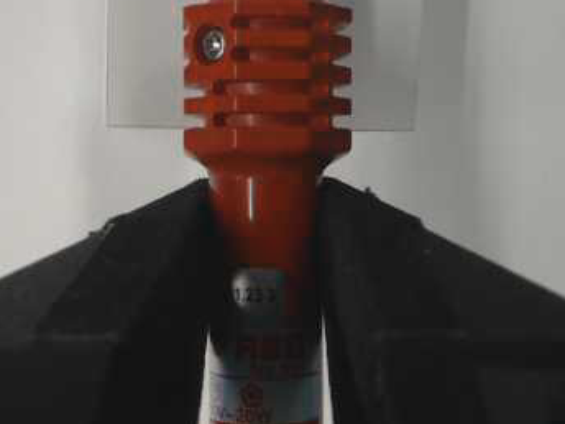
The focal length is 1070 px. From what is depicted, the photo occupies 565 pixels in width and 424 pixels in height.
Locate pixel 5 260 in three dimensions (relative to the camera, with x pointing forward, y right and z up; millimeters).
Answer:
(202, -52, -9)

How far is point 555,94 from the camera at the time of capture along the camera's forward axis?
21.1cm

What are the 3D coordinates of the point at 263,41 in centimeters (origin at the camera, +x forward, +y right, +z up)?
(14.2, -0.3, 2.3)

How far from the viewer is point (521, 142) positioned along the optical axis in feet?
0.696

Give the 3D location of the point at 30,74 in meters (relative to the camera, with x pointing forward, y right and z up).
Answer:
(0.195, -0.046, 0.025)

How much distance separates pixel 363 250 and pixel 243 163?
39 millimetres

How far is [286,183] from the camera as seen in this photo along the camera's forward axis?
0.147 meters

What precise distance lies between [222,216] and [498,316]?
0.216ft

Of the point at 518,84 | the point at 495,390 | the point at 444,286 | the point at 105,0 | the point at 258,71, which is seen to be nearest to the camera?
the point at 495,390

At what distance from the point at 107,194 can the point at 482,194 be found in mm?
74

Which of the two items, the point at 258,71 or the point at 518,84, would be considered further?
the point at 518,84

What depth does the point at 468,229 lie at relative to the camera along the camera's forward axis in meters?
0.214

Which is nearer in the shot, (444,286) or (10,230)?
(444,286)

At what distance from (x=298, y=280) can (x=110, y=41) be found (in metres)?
0.062

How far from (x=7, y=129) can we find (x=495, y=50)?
9.4 centimetres

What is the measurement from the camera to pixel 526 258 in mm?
218

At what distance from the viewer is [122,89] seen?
0.184 m

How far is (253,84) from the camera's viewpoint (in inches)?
5.66

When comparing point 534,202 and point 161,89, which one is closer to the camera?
point 161,89

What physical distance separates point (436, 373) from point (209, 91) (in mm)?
79

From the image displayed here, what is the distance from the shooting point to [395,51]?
19.1 centimetres

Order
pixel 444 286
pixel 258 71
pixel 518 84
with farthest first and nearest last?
pixel 518 84
pixel 258 71
pixel 444 286

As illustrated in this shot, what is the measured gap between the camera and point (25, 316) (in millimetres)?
89
